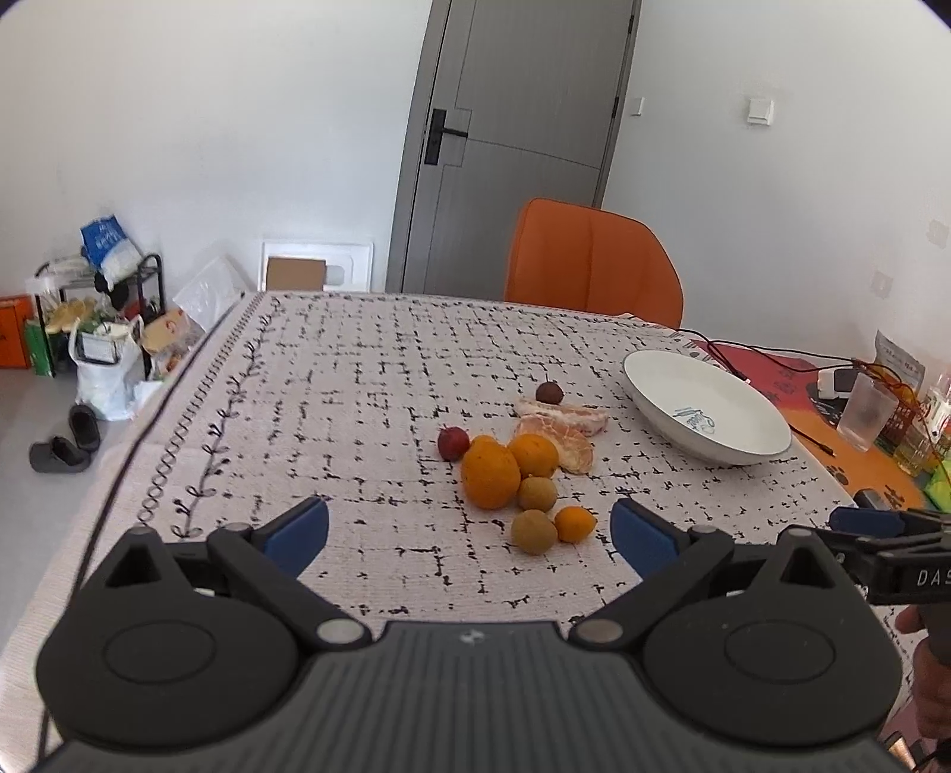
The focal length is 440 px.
width of the brownish-yellow fruit at [533, 533]? (in metres) -> 0.025 metres
how far away is the brownish-yellow fruit at [533, 533] from the camera in this shot
(in metres) -> 0.256 metres
camera to the dark red fruit at [453, 441] distance pls
(in metres) -> 0.322 metres
What is the distance between the white plate at [711, 414] and the brownish-yellow fruit at [533, 533], measured point to point? (in metres) -> 0.321 metres
